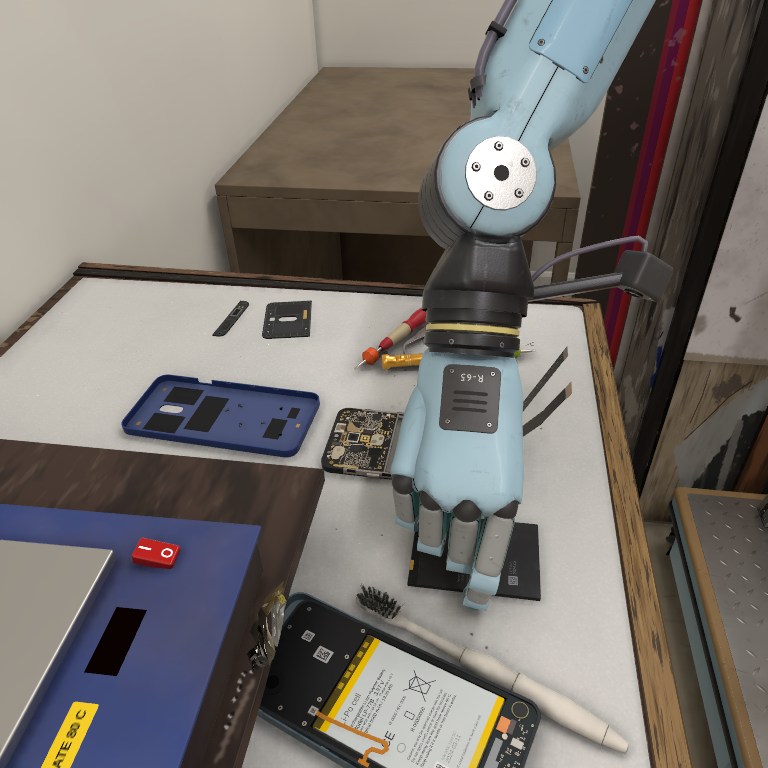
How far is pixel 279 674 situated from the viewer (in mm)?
383

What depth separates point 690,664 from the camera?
1168mm

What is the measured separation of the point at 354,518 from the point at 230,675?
0.537ft

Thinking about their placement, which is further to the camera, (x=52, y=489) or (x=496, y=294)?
(x=52, y=489)

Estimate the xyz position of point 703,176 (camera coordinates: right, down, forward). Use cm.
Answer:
(47.2, -30.7, 97.2)

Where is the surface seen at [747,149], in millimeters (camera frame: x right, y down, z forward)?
(525, -338, 949)

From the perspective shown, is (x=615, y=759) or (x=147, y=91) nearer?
(x=615, y=759)

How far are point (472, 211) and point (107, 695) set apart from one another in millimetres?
304

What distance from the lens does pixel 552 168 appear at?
381 mm

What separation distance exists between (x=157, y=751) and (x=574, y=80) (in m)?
0.399

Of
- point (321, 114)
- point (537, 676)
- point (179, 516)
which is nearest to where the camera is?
point (537, 676)

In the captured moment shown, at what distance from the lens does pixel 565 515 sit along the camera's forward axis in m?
0.482

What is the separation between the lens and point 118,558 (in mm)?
349

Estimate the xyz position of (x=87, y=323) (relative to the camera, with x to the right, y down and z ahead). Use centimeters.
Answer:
(-31.8, -6.5, 70.5)

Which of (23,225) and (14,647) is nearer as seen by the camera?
(14,647)

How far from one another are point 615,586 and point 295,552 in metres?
0.212

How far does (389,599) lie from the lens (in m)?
0.430

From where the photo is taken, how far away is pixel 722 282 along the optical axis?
1.059 m

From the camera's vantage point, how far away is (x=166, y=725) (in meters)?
0.280

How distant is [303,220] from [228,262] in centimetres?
21.2

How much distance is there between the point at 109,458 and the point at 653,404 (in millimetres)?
1028

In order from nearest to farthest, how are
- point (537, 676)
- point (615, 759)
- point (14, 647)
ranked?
point (14, 647) < point (615, 759) < point (537, 676)

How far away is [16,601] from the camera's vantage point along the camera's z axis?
32.1 centimetres
